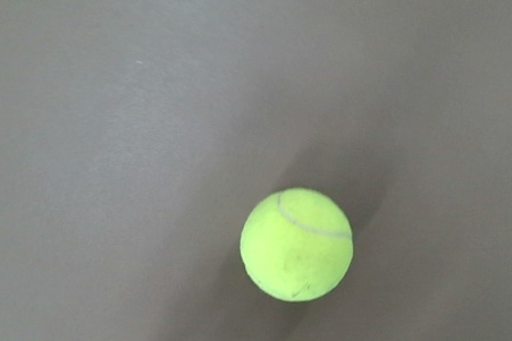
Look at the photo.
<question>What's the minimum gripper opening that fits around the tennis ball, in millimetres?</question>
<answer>62mm</answer>
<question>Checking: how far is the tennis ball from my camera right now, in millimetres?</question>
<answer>224mm</answer>
